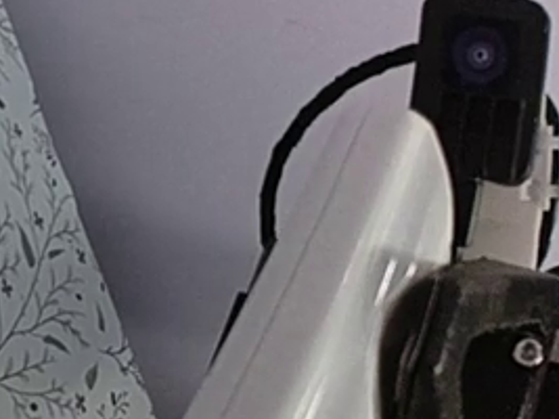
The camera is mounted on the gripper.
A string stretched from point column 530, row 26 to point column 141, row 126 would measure 50.3 cm.
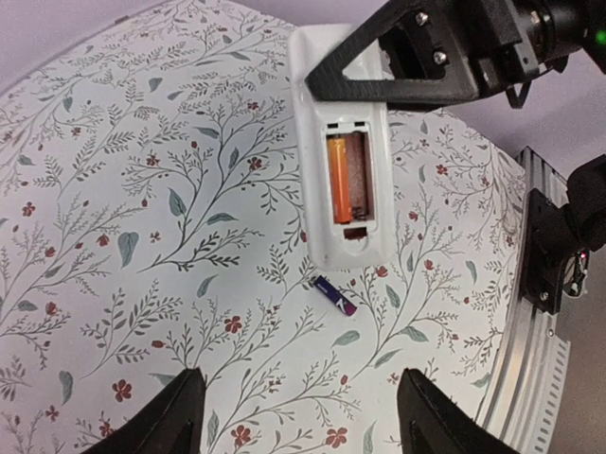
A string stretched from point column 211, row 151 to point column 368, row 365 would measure 25.5 cm.
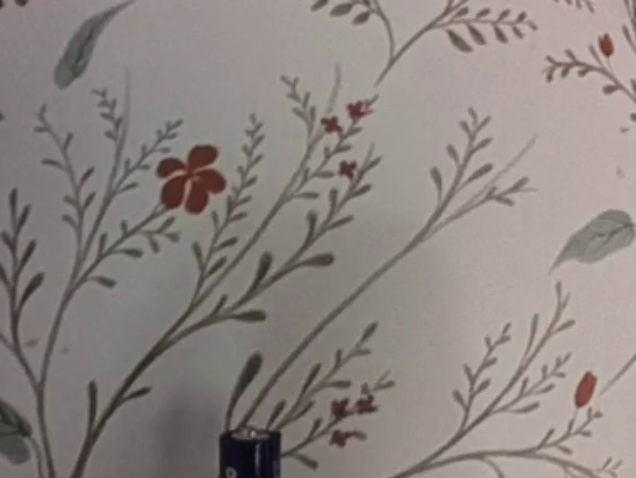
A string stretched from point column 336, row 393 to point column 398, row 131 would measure 5.6 cm.
